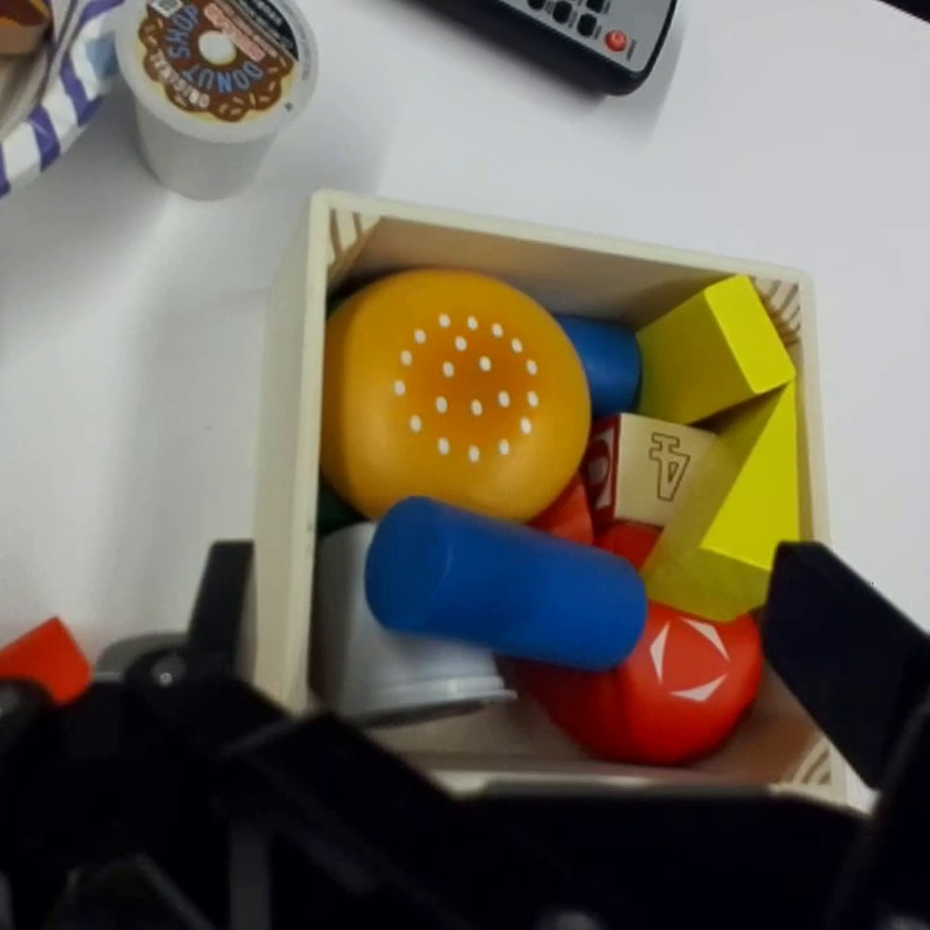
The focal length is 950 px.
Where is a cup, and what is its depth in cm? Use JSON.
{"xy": [213, 97], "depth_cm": 23.5}
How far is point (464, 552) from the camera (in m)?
0.194
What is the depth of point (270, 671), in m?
0.212
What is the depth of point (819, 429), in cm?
23.9
